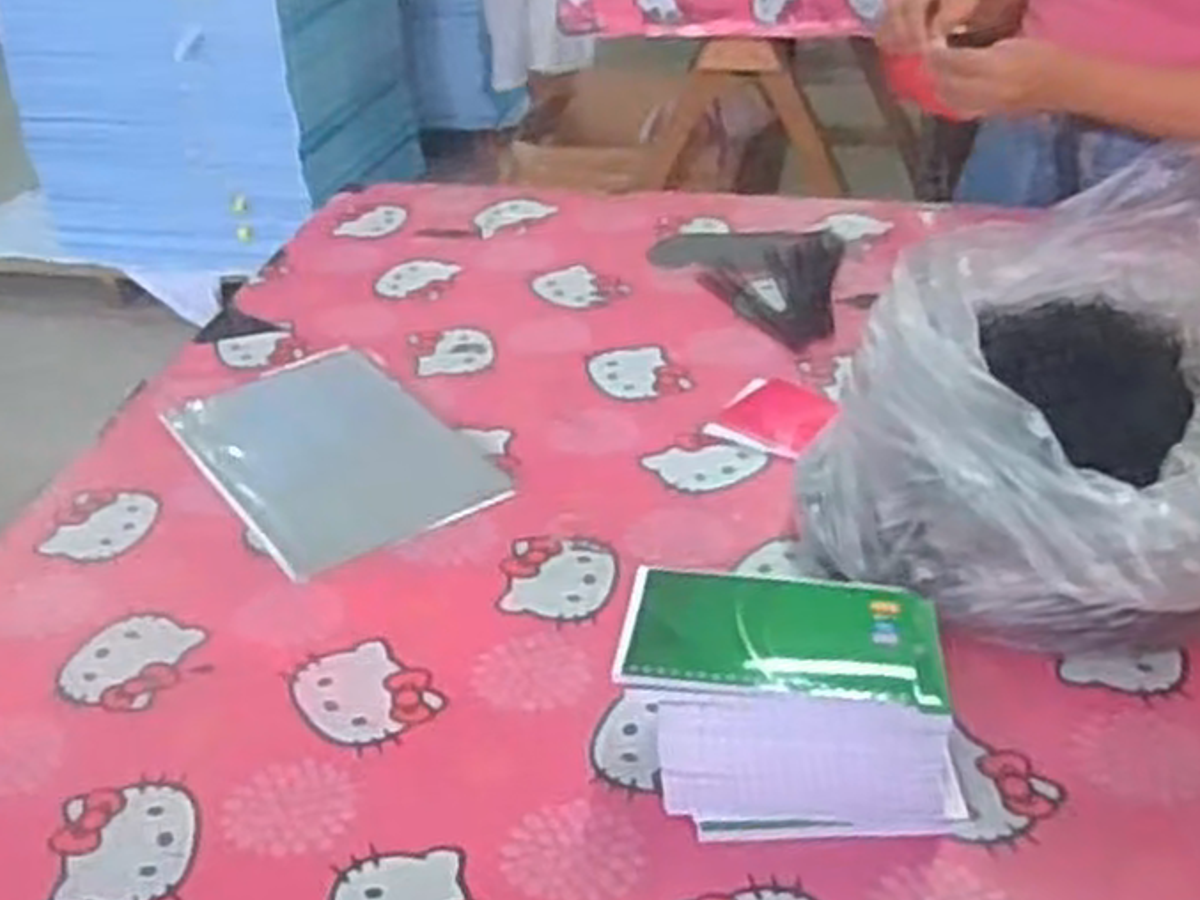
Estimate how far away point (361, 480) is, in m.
0.967
